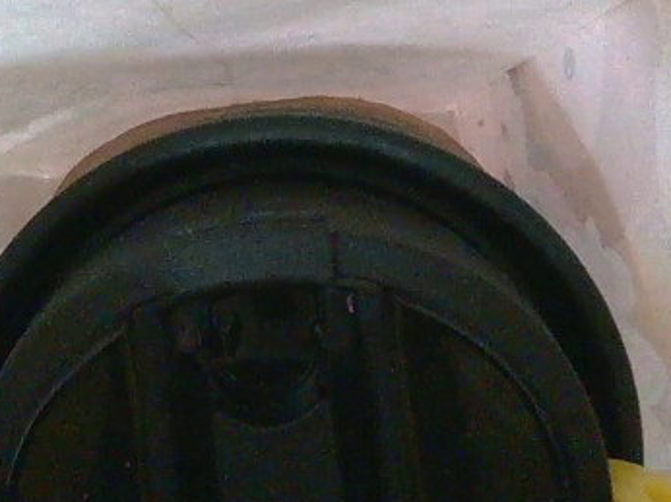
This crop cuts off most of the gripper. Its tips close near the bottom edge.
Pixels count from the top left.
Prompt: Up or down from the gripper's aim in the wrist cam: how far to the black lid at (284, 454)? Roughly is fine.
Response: up by 19 mm

